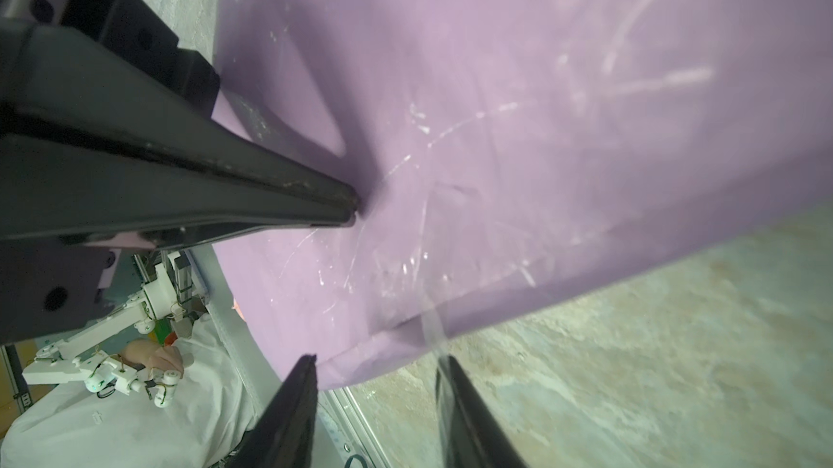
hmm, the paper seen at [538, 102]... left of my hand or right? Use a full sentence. Relative to my fingers, the paper seen at [538, 102] is on my right.
